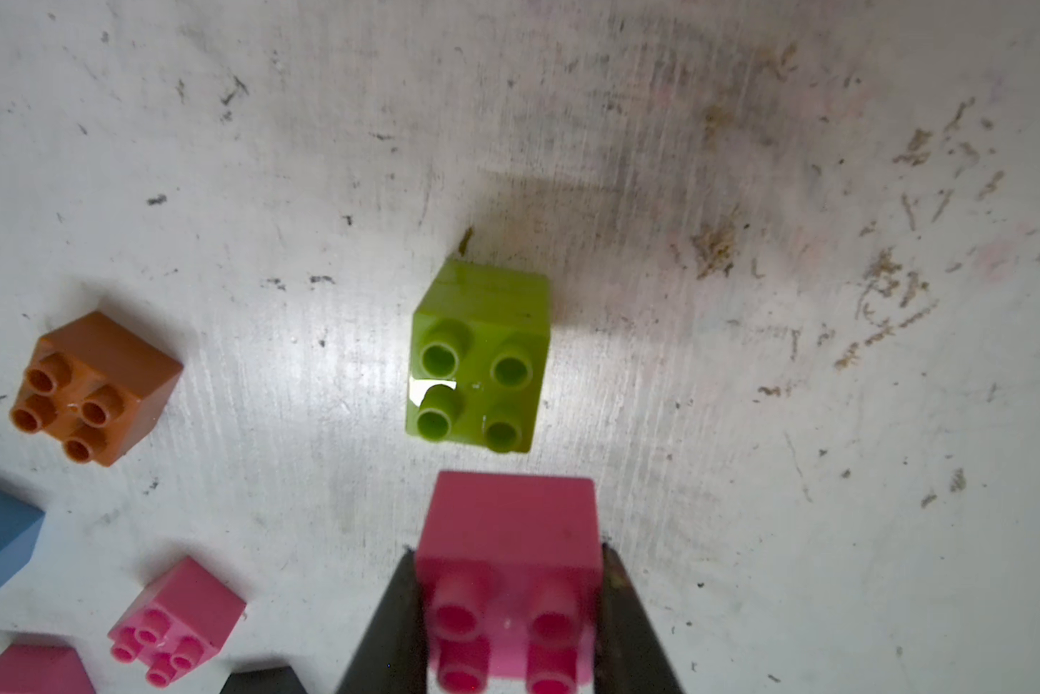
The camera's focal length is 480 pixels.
<question>To land on the pink brick near <511, 520>, should the lime green brick near <482, 351> move up or down on screen?
A: up B: down</question>
<answer>B</answer>
<question>Is the lime green brick near <482, 351> under 3 inches wide?
A: No B: Yes</question>
<answer>B</answer>
